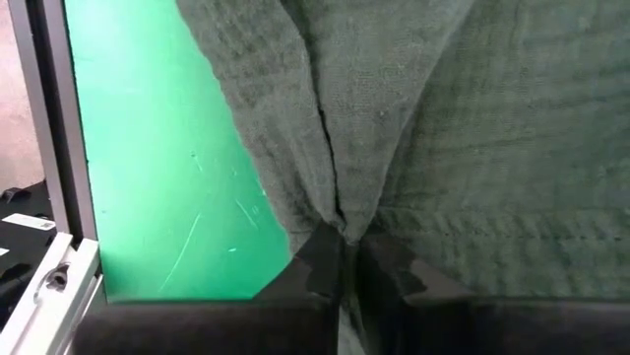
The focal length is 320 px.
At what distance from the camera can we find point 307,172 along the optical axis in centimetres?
9.7

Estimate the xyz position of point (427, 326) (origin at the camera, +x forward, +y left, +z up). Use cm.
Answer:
(5.3, -1.9, -2.5)

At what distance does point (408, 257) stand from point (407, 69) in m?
0.048

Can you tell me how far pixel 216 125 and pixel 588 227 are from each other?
0.389ft

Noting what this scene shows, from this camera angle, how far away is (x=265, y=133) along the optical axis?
0.098m

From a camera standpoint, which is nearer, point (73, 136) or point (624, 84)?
point (624, 84)

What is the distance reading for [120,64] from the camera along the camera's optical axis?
0.101 metres

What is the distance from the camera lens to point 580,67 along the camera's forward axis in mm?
82

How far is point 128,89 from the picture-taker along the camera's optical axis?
0.340 ft

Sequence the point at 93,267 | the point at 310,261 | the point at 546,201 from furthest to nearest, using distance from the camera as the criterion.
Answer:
1. the point at 93,267
2. the point at 546,201
3. the point at 310,261

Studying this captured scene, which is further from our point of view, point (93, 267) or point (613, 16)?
point (93, 267)

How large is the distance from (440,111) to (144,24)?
9.1 cm

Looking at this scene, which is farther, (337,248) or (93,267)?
(93,267)

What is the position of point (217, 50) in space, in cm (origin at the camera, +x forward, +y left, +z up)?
(9.2, 2.8, 3.7)

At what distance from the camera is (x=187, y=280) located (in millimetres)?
131

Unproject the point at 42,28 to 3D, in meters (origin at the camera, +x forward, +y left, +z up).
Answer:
(0.101, 0.086, 0.048)

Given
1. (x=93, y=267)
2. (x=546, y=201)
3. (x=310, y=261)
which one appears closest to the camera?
(x=310, y=261)

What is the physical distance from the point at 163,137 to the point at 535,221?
122 millimetres

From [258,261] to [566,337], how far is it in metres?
0.101

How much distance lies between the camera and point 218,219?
118 mm

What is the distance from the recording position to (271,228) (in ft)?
0.379

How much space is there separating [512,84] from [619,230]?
0.055 metres

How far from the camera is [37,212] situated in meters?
0.293
